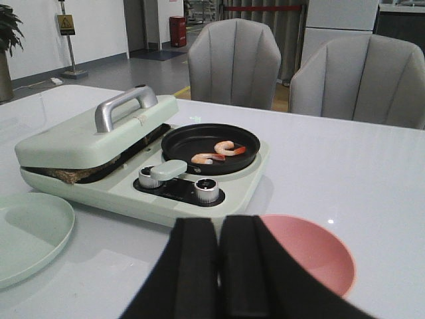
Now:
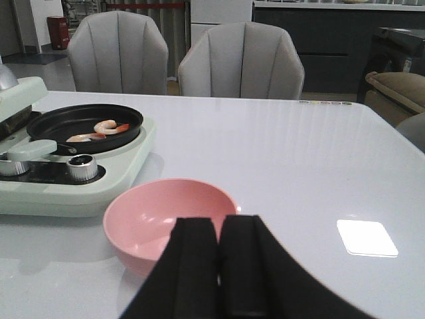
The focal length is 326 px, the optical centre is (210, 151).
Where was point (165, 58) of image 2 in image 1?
[276, 66]
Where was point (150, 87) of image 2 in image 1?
[258, 94]
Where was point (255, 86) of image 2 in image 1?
[373, 104]
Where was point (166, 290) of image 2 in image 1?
on the gripper
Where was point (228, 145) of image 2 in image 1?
[341, 177]
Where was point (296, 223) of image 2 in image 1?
[415, 284]
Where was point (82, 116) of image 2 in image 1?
[204, 134]
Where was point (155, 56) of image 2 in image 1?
[267, 64]
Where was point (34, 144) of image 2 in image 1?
[170, 165]
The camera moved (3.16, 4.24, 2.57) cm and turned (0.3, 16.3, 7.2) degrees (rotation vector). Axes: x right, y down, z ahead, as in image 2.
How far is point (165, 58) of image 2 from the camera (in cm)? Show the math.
In image 1: (276, 66)
Lens distortion: small
Without the rotation = (276, 66) rotated by (-0.3, -16.3, -7.2) degrees = (172, 67)
Shift in y = 67 − 58 = 9 px, too small to triangulate
Depth by eye ≈ 164.4 cm
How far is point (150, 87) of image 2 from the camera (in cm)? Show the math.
In image 1: (258, 94)
Lens distortion: small
Without the rotation = (258, 94) rotated by (-0.3, -16.3, -7.2) degrees = (157, 96)
Shift in y = 96 − 87 = 9 px, too small to triangulate
Depth by eye ≈ 174.2 cm
